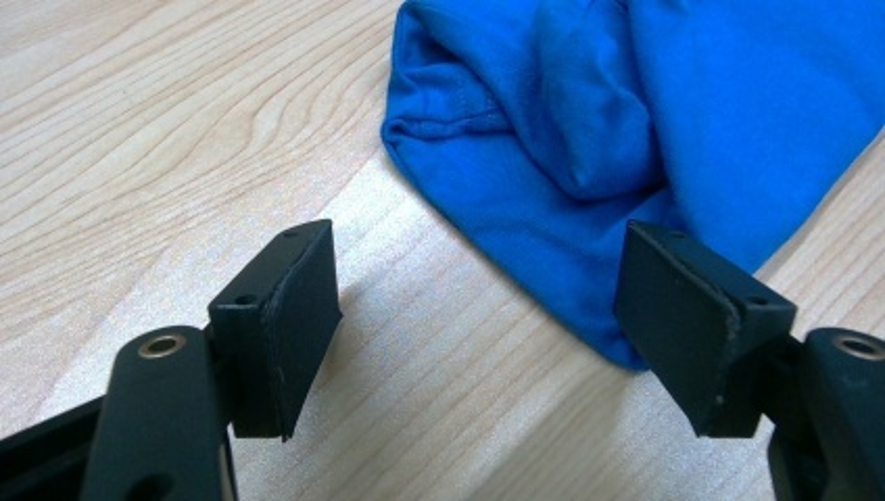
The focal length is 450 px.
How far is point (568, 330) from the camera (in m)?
0.103
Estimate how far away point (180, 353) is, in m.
0.062
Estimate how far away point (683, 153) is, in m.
0.103
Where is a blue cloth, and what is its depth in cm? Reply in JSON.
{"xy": [681, 113], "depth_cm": 11.1}
